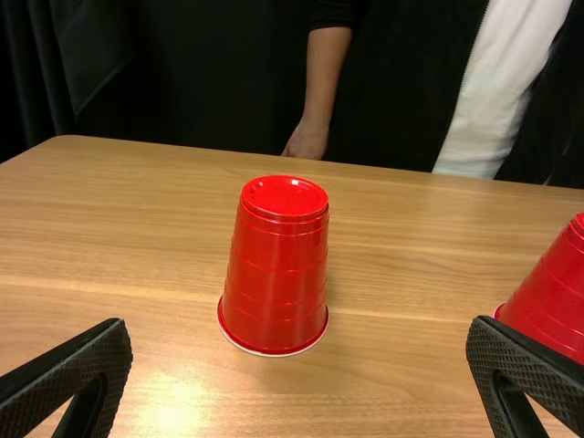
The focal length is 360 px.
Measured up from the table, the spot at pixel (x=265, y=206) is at 11.2 cm.
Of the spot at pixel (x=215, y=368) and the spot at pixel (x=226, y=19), the spot at pixel (x=226, y=19) is higher.
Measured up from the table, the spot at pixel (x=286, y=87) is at 9.4 cm.
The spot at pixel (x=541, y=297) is 5.4 cm above the table.
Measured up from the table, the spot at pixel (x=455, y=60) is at 17.7 cm.
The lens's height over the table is 22.7 cm.
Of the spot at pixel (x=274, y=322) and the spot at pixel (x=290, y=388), the spot at pixel (x=290, y=388) is lower.
